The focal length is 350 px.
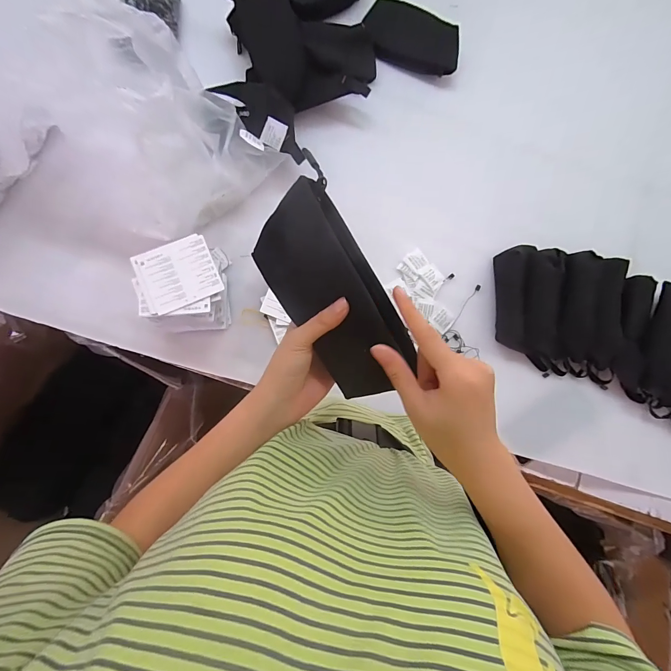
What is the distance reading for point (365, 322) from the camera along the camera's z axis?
284mm

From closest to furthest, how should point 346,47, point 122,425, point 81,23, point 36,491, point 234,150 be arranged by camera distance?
point 81,23 → point 234,150 → point 346,47 → point 36,491 → point 122,425

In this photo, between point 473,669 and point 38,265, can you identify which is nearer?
point 473,669

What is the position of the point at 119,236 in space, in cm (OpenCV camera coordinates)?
(-35.7, -16.4, 57.1)

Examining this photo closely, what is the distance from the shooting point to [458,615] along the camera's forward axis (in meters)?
0.194

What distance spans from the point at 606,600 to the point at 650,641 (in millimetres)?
884

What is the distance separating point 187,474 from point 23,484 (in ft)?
3.121

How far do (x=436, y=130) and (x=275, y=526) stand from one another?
726mm

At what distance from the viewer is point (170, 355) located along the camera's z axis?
1.960ft

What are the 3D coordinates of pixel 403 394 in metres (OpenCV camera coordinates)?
(0.053, 0.046, 0.268)

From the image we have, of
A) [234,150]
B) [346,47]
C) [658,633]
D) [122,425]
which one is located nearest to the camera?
[234,150]

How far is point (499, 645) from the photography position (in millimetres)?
181

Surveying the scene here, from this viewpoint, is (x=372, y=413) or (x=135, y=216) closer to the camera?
(x=372, y=413)

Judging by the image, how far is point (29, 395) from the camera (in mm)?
910

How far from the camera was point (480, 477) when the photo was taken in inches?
11.02

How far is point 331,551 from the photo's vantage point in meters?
0.213

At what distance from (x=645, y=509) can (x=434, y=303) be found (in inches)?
20.64

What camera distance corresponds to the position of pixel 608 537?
0.927 m

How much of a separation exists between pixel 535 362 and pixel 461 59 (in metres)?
0.603

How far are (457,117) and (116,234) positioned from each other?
0.660 m

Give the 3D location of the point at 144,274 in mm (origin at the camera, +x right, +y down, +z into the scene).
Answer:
(-274, -88, 495)

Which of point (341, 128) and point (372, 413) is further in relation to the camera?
point (341, 128)

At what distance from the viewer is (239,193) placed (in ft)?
1.960
